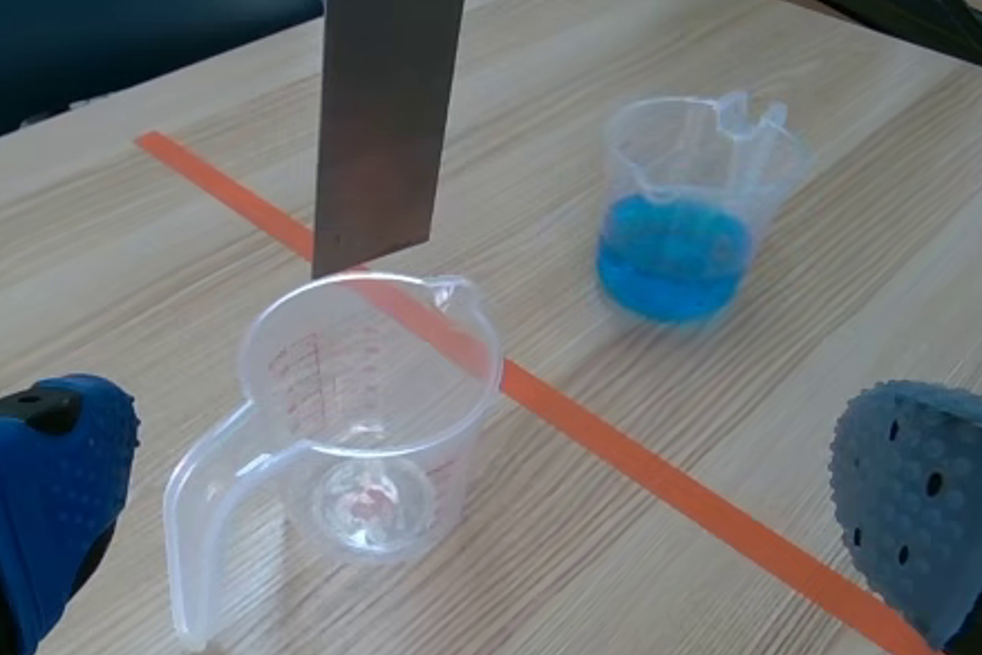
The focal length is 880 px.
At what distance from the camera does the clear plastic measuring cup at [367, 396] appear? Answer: I'd say 0.375 metres.
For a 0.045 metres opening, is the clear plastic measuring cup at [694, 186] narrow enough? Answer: No.
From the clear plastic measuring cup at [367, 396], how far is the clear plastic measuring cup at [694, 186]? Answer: Just about 0.178 metres.
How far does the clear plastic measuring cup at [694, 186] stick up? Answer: Its top is 0.086 metres up.
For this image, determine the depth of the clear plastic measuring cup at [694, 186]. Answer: Its depth is about 0.399 metres.
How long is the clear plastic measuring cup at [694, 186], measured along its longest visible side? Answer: Best guess, 0.116 metres.
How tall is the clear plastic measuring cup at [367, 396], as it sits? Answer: It's 0.092 metres tall.
